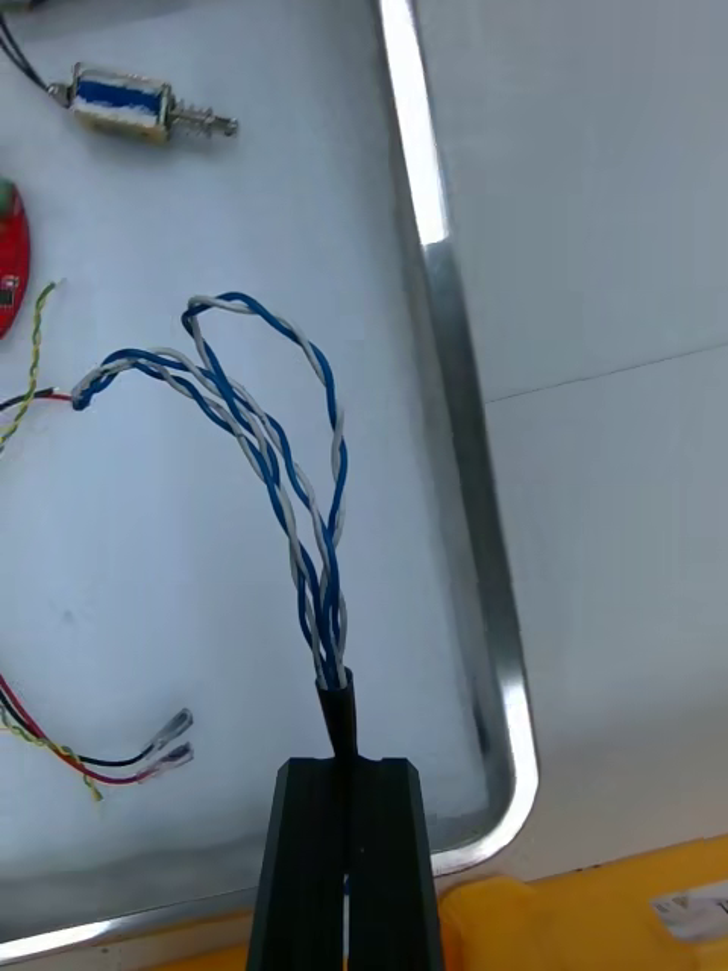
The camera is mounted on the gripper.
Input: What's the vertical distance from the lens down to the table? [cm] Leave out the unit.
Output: 22.5
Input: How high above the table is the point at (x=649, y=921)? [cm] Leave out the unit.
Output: 3.1
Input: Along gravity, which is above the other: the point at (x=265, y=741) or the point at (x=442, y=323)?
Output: point at (x=442, y=323)
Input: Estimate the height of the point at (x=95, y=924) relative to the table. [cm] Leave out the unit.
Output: 2.2
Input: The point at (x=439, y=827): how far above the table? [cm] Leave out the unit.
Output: 1.9
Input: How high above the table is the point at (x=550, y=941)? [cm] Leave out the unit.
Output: 3.0
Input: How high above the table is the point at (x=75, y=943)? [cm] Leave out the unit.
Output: 2.2
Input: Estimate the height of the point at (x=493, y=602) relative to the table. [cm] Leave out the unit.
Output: 2.9
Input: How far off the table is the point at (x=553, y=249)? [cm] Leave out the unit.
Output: 0.0
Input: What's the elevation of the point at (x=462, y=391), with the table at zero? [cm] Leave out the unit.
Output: 2.7
